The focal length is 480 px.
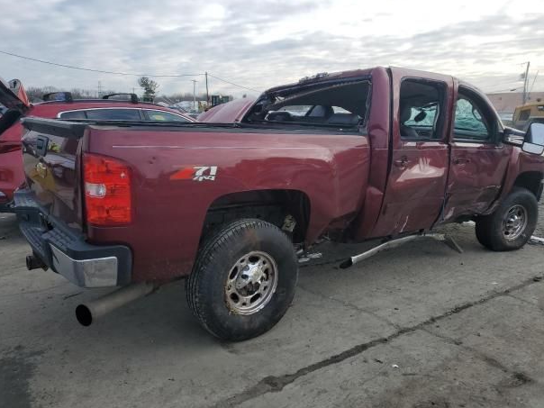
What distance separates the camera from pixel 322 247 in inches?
222

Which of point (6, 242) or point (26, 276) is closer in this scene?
point (26, 276)

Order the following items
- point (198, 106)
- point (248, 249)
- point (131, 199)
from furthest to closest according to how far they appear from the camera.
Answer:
point (198, 106)
point (248, 249)
point (131, 199)

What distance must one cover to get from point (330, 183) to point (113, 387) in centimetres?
199

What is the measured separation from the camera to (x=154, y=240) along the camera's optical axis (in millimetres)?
2847

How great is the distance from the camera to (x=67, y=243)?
2.81 meters

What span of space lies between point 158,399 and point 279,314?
1.10 m

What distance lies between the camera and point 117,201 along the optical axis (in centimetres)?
267

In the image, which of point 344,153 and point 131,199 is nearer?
point 131,199

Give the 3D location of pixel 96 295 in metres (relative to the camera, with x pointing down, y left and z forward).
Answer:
(0.82, 1.55, 4.28)

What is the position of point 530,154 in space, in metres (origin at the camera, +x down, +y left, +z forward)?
(-0.55, -2.88, 5.39)

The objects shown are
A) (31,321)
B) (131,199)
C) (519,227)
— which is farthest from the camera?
(519,227)

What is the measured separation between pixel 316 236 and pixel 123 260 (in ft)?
5.18

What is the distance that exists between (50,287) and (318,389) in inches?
113

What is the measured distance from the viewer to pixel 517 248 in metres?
5.62

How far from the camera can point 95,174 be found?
2.62 m

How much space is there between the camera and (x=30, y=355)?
327 centimetres

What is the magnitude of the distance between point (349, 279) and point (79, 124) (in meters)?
2.96

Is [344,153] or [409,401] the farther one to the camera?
[344,153]

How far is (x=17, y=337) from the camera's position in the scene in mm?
3525

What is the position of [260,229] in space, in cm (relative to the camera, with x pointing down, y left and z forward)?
(17, 8, 328)

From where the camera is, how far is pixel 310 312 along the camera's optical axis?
396 cm

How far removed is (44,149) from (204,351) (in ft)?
5.77
